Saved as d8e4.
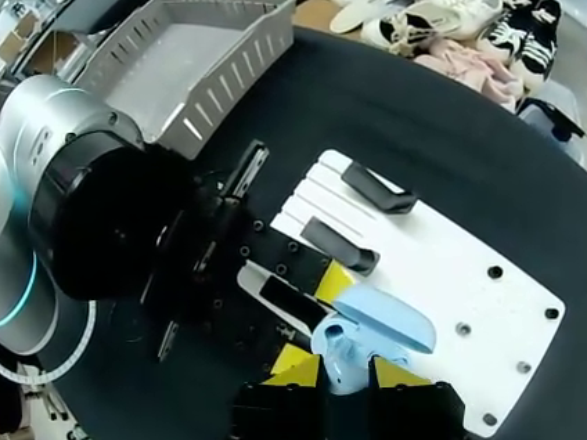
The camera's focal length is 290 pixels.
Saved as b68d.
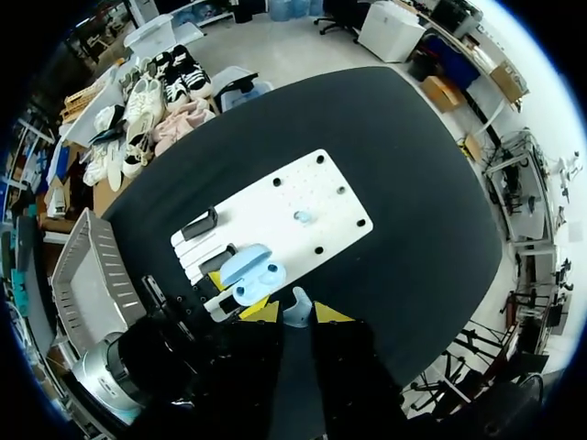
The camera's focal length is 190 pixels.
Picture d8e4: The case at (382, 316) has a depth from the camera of 104 mm.
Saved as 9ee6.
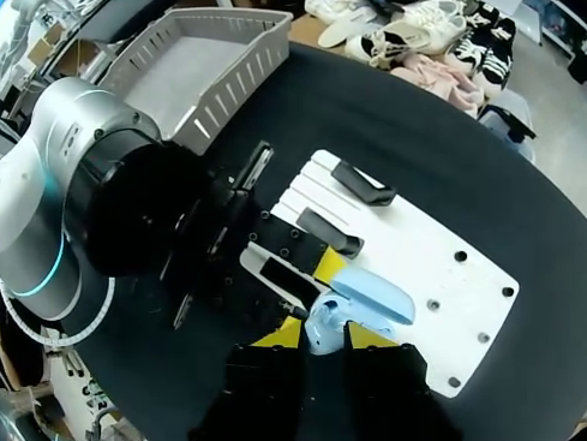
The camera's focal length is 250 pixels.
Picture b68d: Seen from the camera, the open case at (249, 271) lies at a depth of 153 mm.
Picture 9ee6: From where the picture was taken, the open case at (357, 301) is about 113 mm away.
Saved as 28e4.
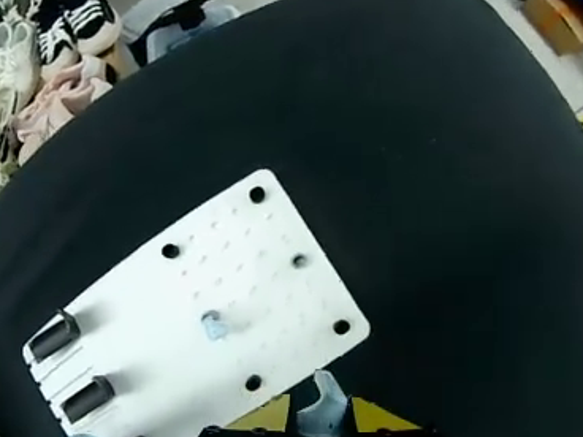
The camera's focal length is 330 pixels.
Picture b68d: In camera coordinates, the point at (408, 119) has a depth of 339 mm.
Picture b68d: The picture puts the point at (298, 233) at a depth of 286 mm.
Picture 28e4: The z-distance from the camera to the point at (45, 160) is 280 mm.
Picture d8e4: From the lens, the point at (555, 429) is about 152 mm away.
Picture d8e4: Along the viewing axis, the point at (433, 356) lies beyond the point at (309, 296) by 78 mm.
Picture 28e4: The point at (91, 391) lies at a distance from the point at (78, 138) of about 237 mm.
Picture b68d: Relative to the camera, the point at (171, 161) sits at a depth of 292 mm.
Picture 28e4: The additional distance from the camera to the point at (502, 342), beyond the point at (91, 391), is 41 mm.
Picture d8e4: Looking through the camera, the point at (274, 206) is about 289 mm away.
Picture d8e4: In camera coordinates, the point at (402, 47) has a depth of 568 mm.
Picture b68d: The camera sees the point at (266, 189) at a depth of 290 mm.
